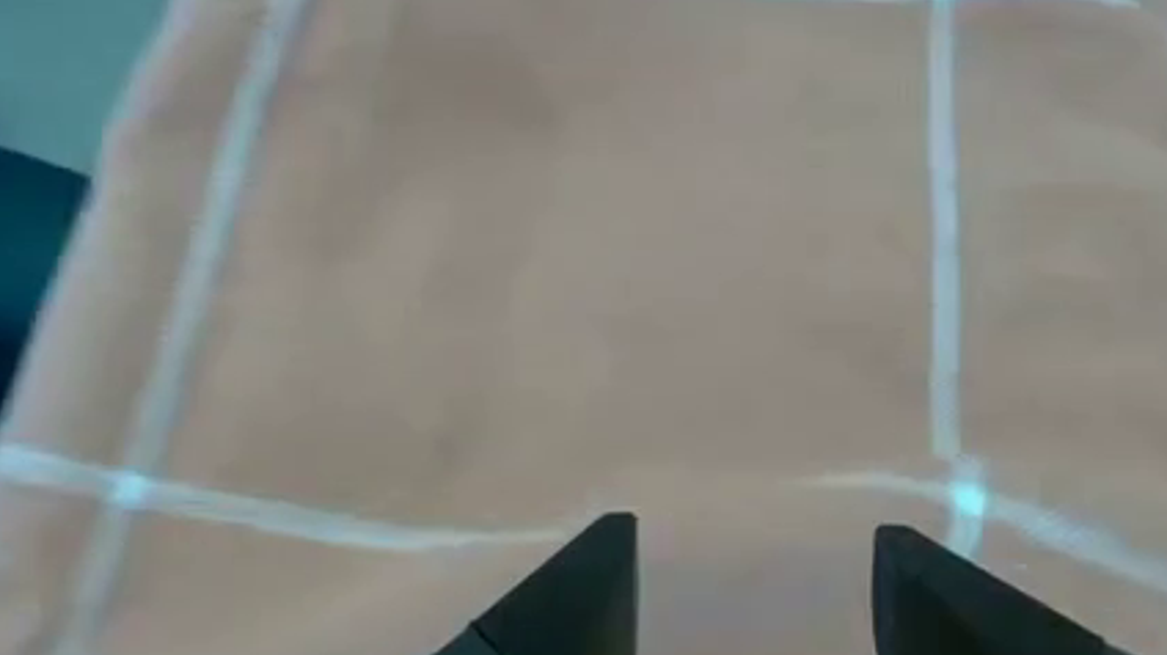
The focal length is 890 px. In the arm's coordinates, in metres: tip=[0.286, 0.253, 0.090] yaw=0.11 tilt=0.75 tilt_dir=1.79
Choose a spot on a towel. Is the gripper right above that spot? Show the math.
Towel: at (703, 232)
Going straight down, the gripper lands at: (769, 649)
Gap right in the image: about -0.013 m
Gap up in the image: about 0.107 m
Image right, in the arm's axes = (cos(yaw), sin(yaw)) = (cos(0.11), sin(0.11)) = (0.994, 0.110)
Image up, in the arm's axes = (-sin(yaw), cos(yaw)) = (-0.110, 0.994)
Move = gap right * image right + gap up * image up = -0.013 * (0.994, 0.110) + 0.107 * (-0.110, 0.994) = (-0.025, 0.105) m
Target = tip + move = (0.286, 0.253) + (-0.025, 0.105) = (0.261, 0.358) m
Length of the move = sqrt((-0.025)^2 + 0.105^2) = 0.108 m
Lined up (within 0.02 m)? 0.108 >= 0.02, so no
